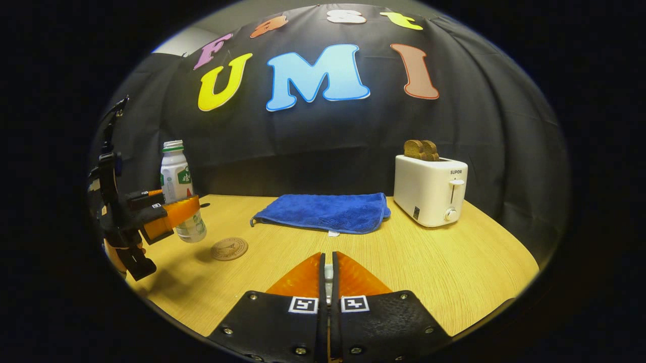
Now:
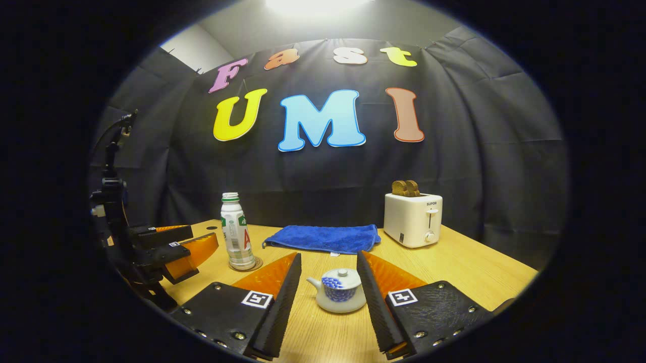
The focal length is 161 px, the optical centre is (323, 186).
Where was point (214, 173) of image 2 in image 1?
[201, 146]
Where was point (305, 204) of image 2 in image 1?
[301, 171]
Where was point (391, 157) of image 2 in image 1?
[401, 115]
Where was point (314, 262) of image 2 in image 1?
[308, 245]
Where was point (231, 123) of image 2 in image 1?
[215, 91]
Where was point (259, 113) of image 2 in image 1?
[244, 76]
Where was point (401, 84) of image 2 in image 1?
[408, 42]
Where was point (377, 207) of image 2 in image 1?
[386, 173]
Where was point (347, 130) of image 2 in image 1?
[347, 83]
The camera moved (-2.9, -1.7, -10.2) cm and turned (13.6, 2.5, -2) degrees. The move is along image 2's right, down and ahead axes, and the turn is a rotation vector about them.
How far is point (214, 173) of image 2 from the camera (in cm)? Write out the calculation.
Same point in image 1: (201, 146)
Lens distortion: too large to triangulate
Depth by eye ≈ 72.4 cm
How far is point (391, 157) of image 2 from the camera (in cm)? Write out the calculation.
Same point in image 1: (401, 115)
Lens distortion: too large to triangulate
Depth by eye ≈ 63.9 cm
